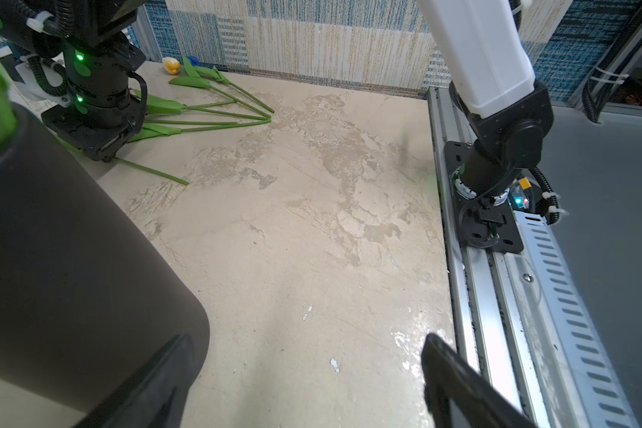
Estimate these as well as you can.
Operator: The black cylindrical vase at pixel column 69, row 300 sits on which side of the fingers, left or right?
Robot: left
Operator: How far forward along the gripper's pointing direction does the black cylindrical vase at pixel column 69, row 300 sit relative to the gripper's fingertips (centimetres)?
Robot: 2.0 centimetres
